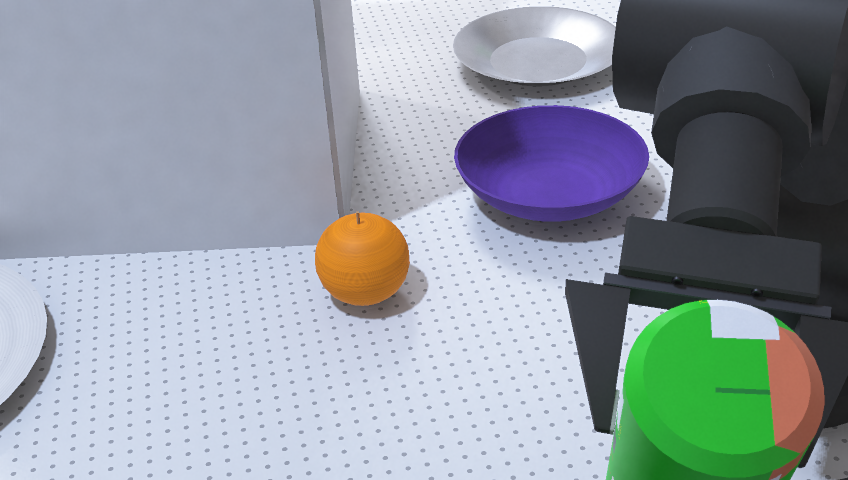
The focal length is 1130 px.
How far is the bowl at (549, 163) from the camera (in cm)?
95.3
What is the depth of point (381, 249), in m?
0.83
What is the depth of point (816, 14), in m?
0.52
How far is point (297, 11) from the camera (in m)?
0.82
